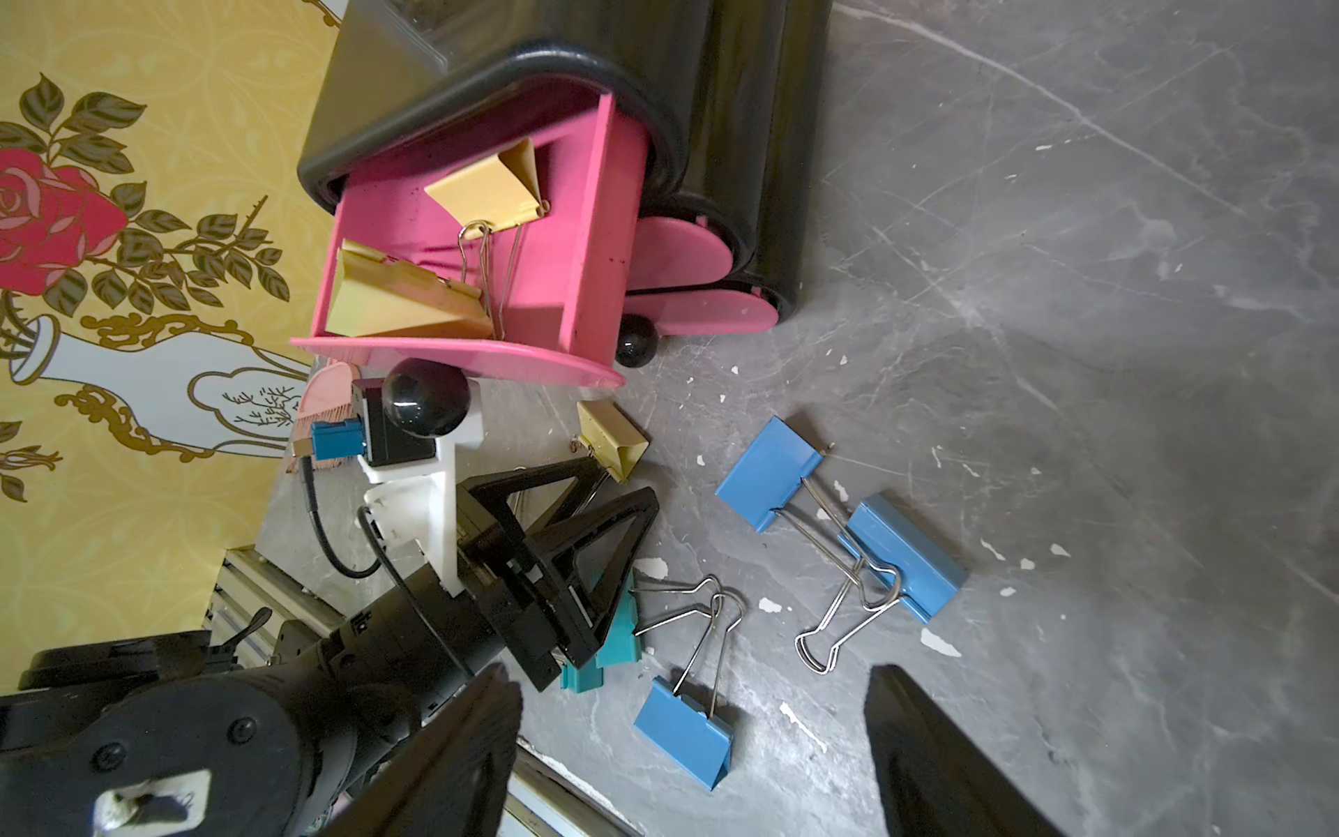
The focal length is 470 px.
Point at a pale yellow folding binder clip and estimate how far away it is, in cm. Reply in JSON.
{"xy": [490, 193], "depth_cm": 18.5}
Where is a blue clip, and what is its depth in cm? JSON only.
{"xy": [778, 460], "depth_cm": 24.8}
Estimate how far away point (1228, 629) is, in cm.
17.0
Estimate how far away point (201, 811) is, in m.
0.138
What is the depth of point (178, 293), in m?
0.535
